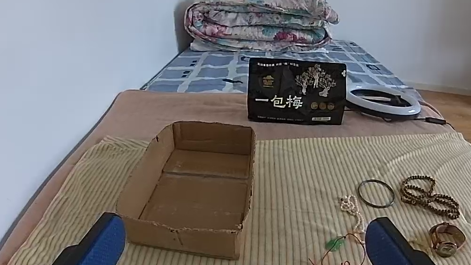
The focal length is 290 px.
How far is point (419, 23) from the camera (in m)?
1.67
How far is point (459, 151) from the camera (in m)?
0.56
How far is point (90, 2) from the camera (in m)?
0.60
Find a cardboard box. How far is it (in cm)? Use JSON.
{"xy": [187, 195], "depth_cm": 45.7}
